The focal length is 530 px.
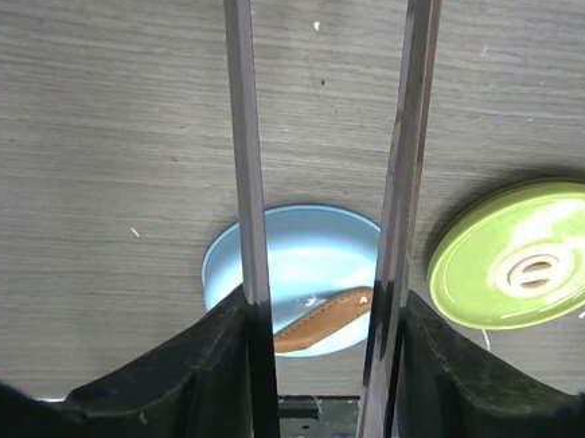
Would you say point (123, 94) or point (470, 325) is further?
point (470, 325)

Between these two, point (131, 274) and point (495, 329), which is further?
point (495, 329)

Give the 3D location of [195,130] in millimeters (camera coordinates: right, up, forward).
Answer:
(-41, 38, 231)

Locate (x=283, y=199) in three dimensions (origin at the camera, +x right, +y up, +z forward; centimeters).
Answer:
(-0.4, 0.9, 26.0)

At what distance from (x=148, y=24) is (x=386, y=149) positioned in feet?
0.368

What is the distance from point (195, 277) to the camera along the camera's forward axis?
0.298 m

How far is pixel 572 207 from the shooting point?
9.94 inches

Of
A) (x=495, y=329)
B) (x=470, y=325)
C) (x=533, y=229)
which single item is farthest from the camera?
(x=495, y=329)

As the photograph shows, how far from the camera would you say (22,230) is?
267 millimetres

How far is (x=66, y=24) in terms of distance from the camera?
197 mm

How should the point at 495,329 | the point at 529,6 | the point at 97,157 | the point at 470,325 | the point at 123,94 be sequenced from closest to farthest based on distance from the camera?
the point at 529,6 → the point at 123,94 → the point at 97,157 → the point at 470,325 → the point at 495,329

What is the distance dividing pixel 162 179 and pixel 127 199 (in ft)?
0.071

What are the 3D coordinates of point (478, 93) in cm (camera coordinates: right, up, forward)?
(8.0, 5.4, 22.3)

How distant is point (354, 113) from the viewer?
0.748 ft

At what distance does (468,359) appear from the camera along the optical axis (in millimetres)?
89

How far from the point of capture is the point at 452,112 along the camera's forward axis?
0.752ft

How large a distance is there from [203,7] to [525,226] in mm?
184

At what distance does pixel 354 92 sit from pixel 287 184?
57mm

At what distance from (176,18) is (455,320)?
225mm

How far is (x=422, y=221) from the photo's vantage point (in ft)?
0.903

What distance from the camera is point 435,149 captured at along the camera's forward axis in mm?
243

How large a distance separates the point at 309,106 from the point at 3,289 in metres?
0.200
